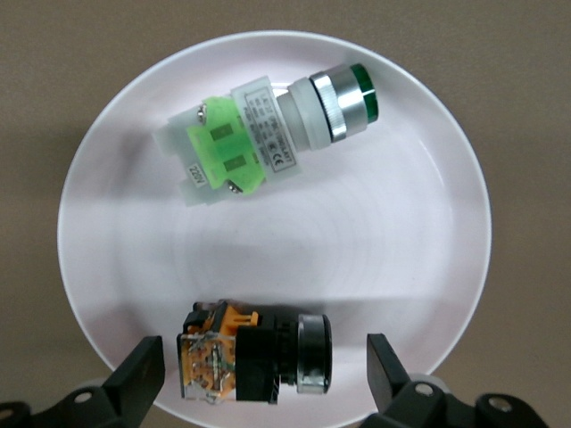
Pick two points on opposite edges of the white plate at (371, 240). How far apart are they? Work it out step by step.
Physical size ≈ 17.9 cm
Edge pixels: (59, 229), (490, 229)
Apparent size = 490 - 59 = 431 px
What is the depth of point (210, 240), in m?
0.16
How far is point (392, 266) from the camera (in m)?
0.17
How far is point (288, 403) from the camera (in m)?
0.18
